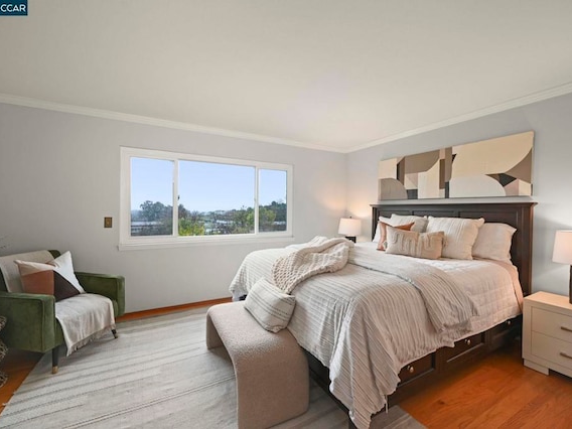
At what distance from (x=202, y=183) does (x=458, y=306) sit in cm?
321

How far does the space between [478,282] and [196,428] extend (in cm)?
223

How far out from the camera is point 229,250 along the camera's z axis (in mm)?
3847

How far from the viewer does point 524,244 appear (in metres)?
2.61

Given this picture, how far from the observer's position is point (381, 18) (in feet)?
5.17

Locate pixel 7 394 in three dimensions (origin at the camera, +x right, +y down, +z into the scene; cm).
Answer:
(-194, 125, 188)

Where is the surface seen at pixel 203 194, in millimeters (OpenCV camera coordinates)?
(-1150, -274, 3780)

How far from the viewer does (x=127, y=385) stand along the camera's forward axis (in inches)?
78.4

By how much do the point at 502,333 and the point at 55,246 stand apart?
4467 millimetres

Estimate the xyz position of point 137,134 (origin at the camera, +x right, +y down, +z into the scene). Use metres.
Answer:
(-1.80, -0.97, 3.27)

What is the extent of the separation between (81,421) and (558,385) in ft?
10.8

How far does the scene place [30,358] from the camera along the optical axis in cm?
233

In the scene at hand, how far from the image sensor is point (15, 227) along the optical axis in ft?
8.97

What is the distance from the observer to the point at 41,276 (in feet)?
7.53

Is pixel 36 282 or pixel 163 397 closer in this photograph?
pixel 163 397

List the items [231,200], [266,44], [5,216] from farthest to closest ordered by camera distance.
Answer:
[231,200]
[5,216]
[266,44]

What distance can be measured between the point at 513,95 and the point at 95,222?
15.0ft

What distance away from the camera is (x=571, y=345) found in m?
2.00

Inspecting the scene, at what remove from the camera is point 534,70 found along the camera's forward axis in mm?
2159

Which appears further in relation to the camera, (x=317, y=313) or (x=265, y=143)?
(x=265, y=143)

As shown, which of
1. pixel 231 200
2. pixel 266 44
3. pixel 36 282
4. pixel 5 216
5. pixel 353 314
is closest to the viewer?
pixel 353 314

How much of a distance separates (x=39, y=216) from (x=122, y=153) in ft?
3.43

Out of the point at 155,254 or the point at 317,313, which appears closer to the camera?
the point at 317,313
